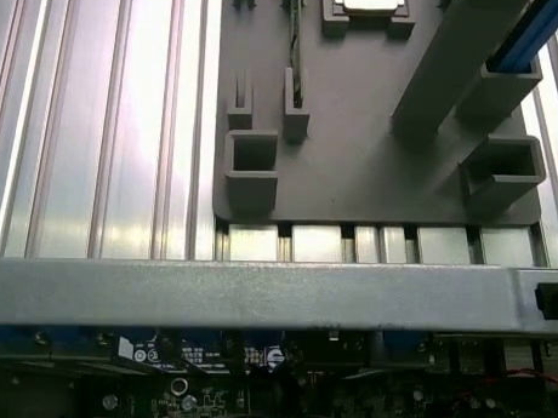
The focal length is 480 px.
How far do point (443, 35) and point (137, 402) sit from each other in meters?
0.24

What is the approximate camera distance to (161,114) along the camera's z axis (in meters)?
0.33

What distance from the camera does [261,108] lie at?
1.076 feet

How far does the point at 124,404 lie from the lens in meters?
0.24

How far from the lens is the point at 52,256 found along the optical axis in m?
0.29

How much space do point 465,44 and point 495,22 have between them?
1.8 centimetres

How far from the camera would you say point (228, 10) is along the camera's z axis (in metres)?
0.36

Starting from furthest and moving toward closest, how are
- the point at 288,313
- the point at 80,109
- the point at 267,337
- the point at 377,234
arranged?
the point at 80,109 > the point at 377,234 > the point at 267,337 > the point at 288,313

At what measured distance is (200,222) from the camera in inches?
11.88

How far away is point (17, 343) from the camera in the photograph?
144 mm

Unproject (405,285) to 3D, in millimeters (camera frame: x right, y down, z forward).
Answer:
(31, 19, 118)

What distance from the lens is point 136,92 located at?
0.34 metres

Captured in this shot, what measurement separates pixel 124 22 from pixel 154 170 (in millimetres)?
129

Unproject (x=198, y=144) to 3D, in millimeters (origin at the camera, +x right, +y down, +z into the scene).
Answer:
(-55, -43, 323)

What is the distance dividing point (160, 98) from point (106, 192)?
0.256 ft

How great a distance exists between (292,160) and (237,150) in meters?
0.05

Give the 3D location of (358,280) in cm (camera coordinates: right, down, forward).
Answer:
(1.9, 1.8, 11.7)

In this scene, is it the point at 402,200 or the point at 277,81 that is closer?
the point at 402,200

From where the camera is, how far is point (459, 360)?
0.801ft

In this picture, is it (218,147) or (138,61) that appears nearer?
(218,147)

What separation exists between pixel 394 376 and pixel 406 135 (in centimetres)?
15.8

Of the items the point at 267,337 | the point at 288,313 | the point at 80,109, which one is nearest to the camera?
the point at 288,313

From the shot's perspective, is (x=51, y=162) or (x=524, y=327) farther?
(x=51, y=162)
